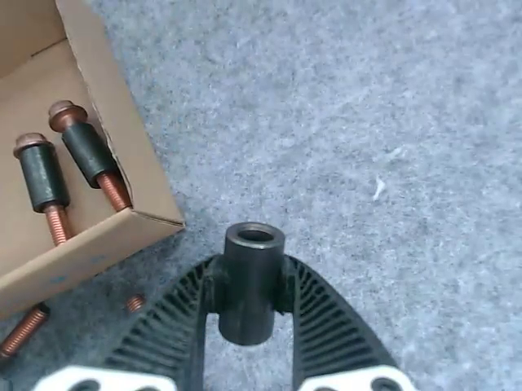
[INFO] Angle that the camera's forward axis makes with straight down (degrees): 16°
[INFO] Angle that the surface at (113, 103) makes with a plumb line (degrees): 3°
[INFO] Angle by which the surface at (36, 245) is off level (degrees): 1°
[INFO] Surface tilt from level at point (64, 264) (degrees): 88°
